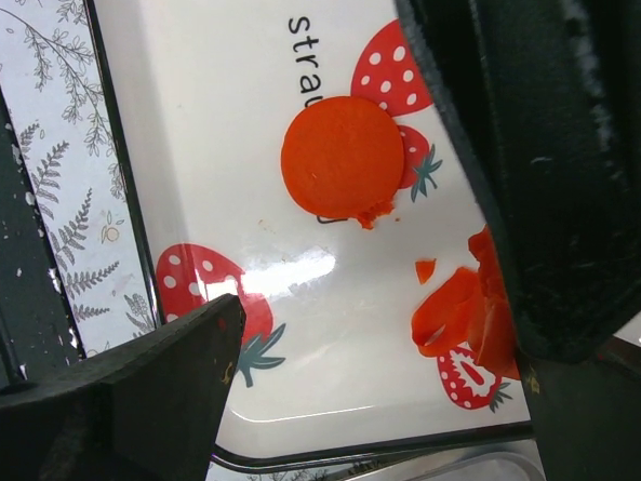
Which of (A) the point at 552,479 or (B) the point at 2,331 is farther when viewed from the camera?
(B) the point at 2,331

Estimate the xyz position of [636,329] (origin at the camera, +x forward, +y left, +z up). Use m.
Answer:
(0.216, -0.159, -0.045)

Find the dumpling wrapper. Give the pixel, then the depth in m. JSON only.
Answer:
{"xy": [343, 158], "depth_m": 0.242}

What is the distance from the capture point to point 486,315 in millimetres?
128

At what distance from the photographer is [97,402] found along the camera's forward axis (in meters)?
0.079

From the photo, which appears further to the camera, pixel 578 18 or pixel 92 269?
pixel 92 269

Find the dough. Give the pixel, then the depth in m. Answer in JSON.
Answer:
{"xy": [455, 317], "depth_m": 0.236}

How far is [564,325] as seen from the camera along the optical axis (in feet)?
0.270

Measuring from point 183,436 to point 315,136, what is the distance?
169 mm

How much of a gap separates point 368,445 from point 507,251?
0.195 metres

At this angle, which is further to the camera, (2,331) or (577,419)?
(2,331)

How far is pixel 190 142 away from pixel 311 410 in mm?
159

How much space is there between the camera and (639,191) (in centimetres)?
6.3

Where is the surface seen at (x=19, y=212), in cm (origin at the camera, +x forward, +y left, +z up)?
(28.7, 16.9, 1.6)

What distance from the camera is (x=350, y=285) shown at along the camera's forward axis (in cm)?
24.9

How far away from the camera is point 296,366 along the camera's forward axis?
25.8 centimetres

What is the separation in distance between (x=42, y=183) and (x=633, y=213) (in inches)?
11.75

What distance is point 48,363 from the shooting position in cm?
29.1

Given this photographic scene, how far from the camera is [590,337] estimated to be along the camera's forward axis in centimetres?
8.0
